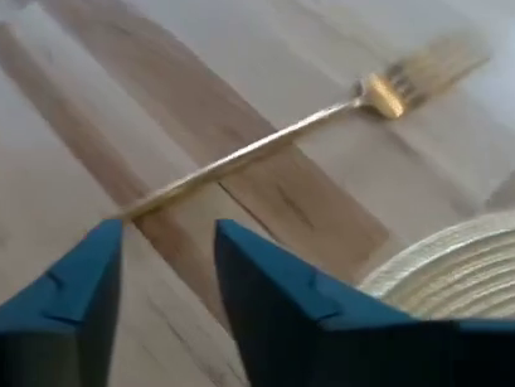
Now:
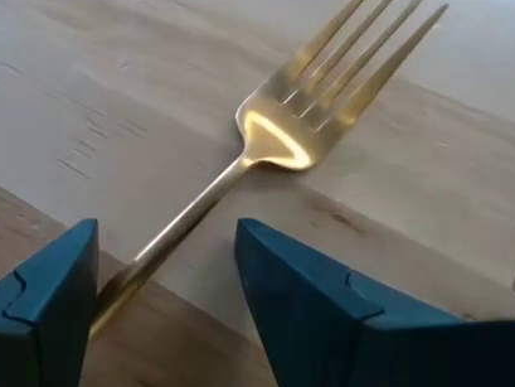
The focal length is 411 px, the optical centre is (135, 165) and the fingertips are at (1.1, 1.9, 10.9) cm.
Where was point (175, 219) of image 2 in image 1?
[304, 122]
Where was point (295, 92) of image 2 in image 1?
[398, 78]
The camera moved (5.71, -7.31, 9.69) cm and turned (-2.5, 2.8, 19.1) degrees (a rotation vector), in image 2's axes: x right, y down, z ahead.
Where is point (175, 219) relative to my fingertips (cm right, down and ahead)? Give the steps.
Same point in image 1: (304, 122)
Lens distortion: small
With the camera's turn undone = (304, 122) rotated by (2.5, -2.8, -19.1) degrees = (257, 56)
Shift in y = 56 - 219 = -163 px
Pixels from centre = 56 - 165 = -109 px
Depth = (focal length * move down - pixels from centre * move ahead) / shift = (411 * (-7.31) - (-109) * 9.69) / (-163) = (-3004.41 - (-1056.21)) / (-163) = -1948.2 / (-163) = 12.0 cm
Right of the camera = (x - centre x) * depth / focal length = (175 - 135) * 12.0 / 411 = 1.2 cm
Down from the camera = (y - centre y) * depth / focal length = (219 - 165) * 12.0 / 411 = 1.6 cm
From the fingertips = (right, down, depth) - fingertips = (1.2, 1.6, 12.0) - (1.1, 1.9, 10.9) = (0.1, -0.3, 1.1) cm
Is that point where the fingertips would close? maybe
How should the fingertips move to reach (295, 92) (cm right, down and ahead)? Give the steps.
Same point in image 1: (398, 78)
Lens distortion: small
With the camera's turn undone = (398, 78) rotated by (2.5, -2.8, -19.1) degrees = (330, -15)
Shift in y = -15 - 92 = -107 px
Pixels from centre = -15 - 165 = -180 px
Depth = (focal length * move down - pixels from centre * move ahead) / shift = (411 * (-7.31) - (-180) * 9.69) / (-107) = (-3004.41 - (-1744.2)) / (-107) = -1260.21 / (-107) = 11.8 cm
Right of the camera = (x - centre x) * depth / focal length = (295 - 135) * 11.8 / 411 = 4.6 cm
Down from the camera = (y - centre y) * depth / focal length = (92 - 165) * 11.8 / 411 = -2.1 cm
From the fingertips = (right, down, depth) - fingertips = (4.6, -2.1, 11.8) - (1.1, 1.9, 10.9) = (3.5, -4.0, 0.9) cm
Is that point where the fingertips would close? no
